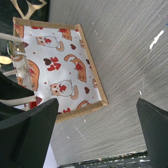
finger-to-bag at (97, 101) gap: 16.5 cm
